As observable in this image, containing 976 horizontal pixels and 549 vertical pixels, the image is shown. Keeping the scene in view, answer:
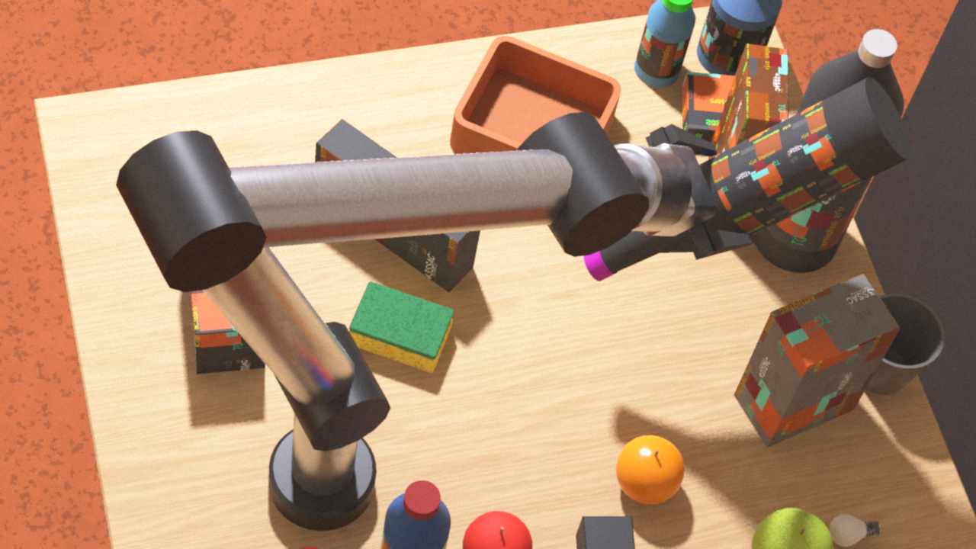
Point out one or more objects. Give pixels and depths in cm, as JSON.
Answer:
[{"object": "tray", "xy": [526, 97], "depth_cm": 204.5}]

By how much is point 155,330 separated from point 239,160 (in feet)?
0.68

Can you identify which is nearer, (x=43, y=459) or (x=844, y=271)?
(x=844, y=271)

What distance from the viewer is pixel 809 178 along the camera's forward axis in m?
1.67

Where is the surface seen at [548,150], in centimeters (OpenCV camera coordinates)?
(4.4, -9.0, 144.7)

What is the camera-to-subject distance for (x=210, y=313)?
1792mm

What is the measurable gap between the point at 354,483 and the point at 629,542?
0.25m

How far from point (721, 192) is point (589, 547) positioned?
330mm

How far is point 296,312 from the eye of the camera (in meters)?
1.46

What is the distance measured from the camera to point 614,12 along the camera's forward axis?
9.729 ft

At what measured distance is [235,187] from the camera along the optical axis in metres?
1.30

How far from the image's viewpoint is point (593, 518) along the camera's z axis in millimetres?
1760

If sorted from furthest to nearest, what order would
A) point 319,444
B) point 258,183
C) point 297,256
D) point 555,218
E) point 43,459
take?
point 43,459 → point 297,256 → point 319,444 → point 555,218 → point 258,183

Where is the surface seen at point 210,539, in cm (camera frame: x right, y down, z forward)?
(-24.4, 23.3, 175.8)

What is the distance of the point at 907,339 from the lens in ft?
6.28

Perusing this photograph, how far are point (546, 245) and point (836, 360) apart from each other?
338 mm

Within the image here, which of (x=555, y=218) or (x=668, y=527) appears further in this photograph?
(x=668, y=527)

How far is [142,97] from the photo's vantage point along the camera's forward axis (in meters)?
2.00
